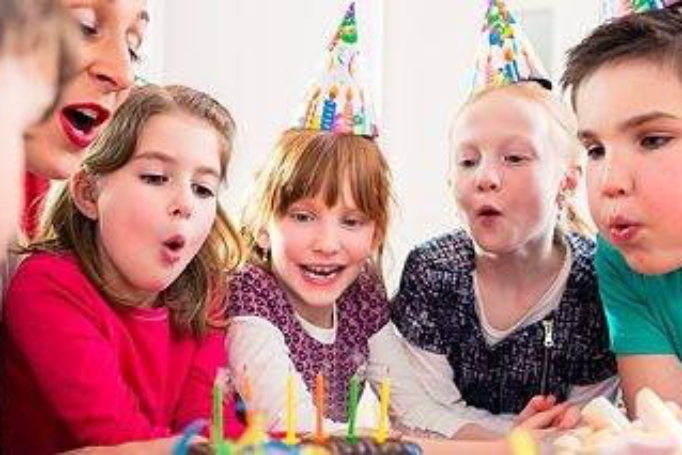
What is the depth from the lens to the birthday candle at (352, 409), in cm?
96.0
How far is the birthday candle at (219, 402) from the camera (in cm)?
84.6
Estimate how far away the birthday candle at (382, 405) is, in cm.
94.2
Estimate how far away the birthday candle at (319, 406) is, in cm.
94.8
